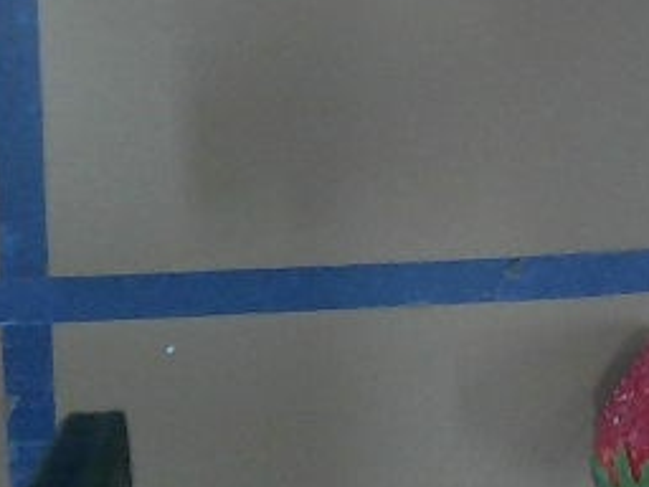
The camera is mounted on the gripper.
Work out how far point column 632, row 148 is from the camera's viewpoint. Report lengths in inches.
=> 9.6 inches
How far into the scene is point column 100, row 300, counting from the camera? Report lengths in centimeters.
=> 24.3 centimeters
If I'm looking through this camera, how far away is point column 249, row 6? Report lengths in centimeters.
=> 22.9 centimeters
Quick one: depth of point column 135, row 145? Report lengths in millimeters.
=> 235 millimeters
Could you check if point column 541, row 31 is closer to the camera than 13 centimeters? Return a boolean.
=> false
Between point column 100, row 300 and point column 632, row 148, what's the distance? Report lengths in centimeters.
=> 11.3 centimeters
